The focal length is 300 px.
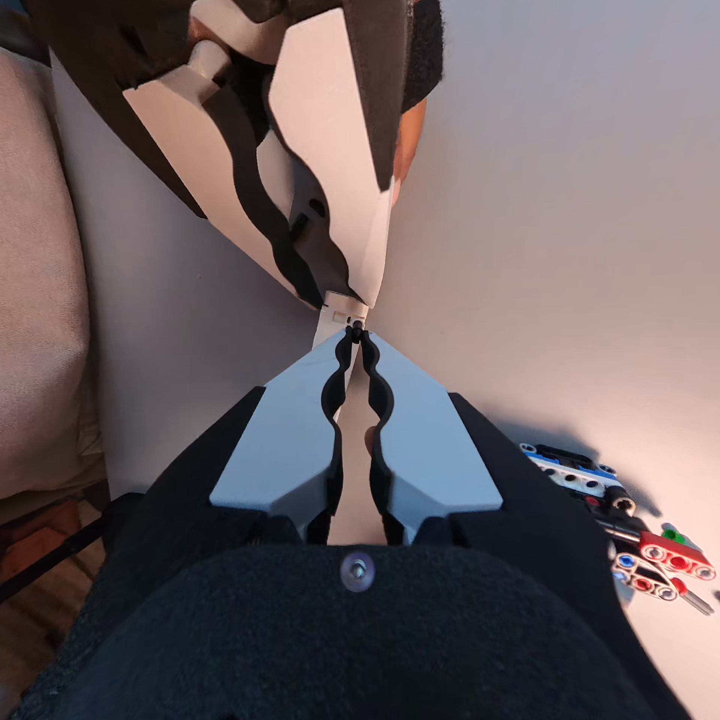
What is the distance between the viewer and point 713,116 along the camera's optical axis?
0.348 ft

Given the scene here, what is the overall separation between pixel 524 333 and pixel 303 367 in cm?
10.4

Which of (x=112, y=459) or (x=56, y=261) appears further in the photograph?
(x=112, y=459)

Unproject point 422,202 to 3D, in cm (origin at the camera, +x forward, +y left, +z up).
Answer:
(14.4, -3.0, 7.5)

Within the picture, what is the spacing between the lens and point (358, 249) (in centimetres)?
11.5

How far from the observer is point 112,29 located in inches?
2.93

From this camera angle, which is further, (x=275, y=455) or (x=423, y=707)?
(x=275, y=455)

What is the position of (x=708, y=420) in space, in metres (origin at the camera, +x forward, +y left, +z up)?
(0.126, -0.145, -0.025)

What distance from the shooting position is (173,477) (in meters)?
0.068

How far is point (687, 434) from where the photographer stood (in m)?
0.129

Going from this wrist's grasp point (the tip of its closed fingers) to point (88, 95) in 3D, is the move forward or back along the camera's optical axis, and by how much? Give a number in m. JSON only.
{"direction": "back", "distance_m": 0.063}

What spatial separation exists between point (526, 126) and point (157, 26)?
0.423 feet

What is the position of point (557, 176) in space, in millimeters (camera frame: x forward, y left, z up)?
(124, -81, 76)

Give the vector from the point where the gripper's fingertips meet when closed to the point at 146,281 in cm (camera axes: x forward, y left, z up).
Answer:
(6.1, 15.1, 4.1)

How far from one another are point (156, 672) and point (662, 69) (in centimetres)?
20.9

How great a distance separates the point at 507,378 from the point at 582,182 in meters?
0.087

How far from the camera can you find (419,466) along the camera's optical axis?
2.81 inches

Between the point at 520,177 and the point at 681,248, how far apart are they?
2.62 inches

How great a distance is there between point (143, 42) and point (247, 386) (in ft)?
0.536

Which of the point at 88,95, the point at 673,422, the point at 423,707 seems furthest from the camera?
the point at 673,422

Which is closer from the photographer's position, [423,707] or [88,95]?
[423,707]

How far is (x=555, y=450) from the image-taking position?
145mm

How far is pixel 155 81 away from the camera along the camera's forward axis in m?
0.083

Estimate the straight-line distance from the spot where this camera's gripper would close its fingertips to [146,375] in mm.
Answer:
188

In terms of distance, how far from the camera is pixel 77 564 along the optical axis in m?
1.865

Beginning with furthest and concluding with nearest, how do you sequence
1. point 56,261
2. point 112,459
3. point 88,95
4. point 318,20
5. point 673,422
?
1. point 112,459
2. point 56,261
3. point 673,422
4. point 88,95
5. point 318,20

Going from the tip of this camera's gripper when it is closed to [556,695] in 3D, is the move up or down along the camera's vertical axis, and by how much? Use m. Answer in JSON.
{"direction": "down", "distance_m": 0.057}
